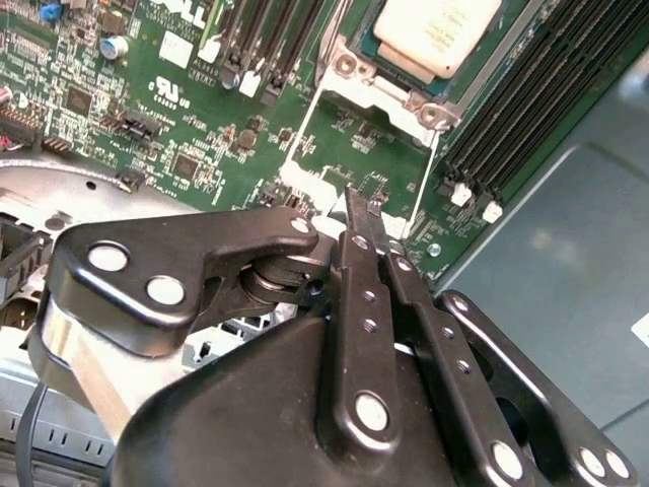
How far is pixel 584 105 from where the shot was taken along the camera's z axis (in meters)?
0.19

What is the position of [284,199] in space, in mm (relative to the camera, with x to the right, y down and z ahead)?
(-21, -22, 217)

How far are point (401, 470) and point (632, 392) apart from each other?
0.11 m

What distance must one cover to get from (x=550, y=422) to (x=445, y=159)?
0.470 feet

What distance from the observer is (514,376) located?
0.324ft

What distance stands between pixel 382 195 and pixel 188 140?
107mm

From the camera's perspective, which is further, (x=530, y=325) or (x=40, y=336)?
(x=530, y=325)

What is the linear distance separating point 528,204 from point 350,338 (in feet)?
0.57

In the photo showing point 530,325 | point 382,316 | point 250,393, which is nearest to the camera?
point 250,393

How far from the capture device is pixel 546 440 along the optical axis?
0.09 m

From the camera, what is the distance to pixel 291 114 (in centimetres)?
19.8

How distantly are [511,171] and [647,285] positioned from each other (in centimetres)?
9.0

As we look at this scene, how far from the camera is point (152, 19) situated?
17.7 centimetres

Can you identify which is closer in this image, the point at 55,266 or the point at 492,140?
the point at 55,266

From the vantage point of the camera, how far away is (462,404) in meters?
0.07

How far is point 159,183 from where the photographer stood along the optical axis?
22.0cm

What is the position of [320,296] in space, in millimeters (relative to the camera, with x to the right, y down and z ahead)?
(-1, 14, 104)

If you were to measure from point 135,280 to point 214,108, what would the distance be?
15.0cm

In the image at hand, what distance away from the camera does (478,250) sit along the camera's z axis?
0.23 meters

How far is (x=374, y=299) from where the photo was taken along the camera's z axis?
0.307ft

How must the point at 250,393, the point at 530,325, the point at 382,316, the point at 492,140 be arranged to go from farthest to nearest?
1. the point at 492,140
2. the point at 530,325
3. the point at 382,316
4. the point at 250,393

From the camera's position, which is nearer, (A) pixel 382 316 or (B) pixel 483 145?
(A) pixel 382 316

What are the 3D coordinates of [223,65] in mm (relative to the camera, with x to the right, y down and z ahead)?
(-42, -74, 169)
